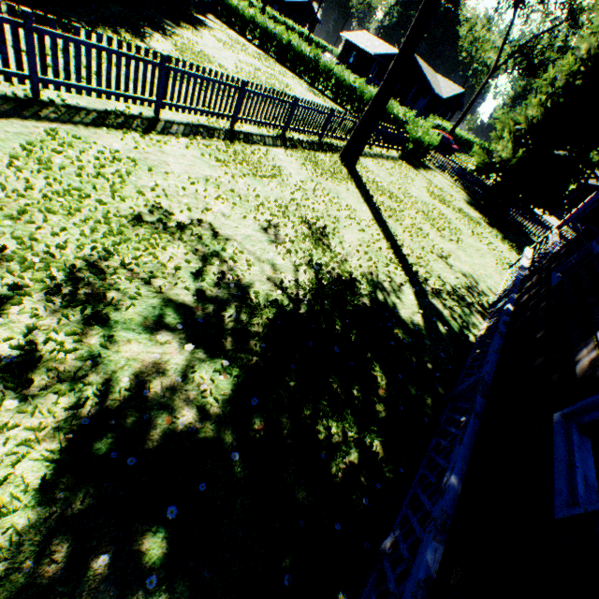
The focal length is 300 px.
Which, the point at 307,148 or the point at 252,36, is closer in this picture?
the point at 307,148

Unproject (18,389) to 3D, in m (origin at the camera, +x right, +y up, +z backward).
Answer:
(-2.47, -0.79, -2.63)

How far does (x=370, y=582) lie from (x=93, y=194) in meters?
6.18

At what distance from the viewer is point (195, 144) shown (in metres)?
7.67

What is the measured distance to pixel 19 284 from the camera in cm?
323

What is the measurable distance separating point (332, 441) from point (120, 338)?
9.07 ft

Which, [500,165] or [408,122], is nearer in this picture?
[500,165]

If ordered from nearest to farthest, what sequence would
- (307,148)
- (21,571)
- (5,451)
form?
(21,571) < (5,451) < (307,148)

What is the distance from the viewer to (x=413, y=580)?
6.69 ft

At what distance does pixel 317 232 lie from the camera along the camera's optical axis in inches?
281

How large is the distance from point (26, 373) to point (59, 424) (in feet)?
1.93

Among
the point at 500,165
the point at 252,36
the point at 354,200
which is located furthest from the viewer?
the point at 252,36

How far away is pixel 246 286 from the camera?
16.0 ft

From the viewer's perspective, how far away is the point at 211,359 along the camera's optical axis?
3693 millimetres

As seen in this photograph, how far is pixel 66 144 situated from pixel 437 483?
304 inches

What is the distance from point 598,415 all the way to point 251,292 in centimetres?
408

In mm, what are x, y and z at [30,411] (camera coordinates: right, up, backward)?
(-2288, -951, -2547)

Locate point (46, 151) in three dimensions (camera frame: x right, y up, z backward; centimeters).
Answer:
(-424, 249, -502)

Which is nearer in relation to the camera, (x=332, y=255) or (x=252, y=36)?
(x=332, y=255)

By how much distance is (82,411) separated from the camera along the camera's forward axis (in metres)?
2.77

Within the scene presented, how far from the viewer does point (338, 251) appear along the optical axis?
23.2 ft

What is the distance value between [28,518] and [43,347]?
4.87 feet

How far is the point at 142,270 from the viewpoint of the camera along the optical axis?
13.7ft
